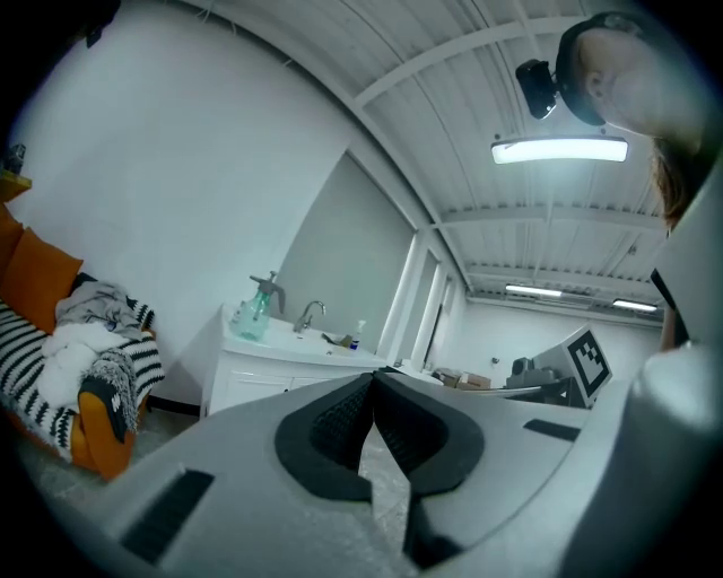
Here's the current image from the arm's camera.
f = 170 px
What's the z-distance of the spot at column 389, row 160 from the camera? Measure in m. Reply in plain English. The estimated depth of the spot at column 389, row 160 from the camera is 1.67 m.
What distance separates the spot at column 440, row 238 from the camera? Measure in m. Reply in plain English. From the lens, the spot at column 440, row 238 is about 2.77 m away.
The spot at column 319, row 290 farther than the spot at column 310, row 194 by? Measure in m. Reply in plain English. The distance from the camera to the spot at column 319, row 290 exceeds that to the spot at column 310, row 194 by 0.34 m.
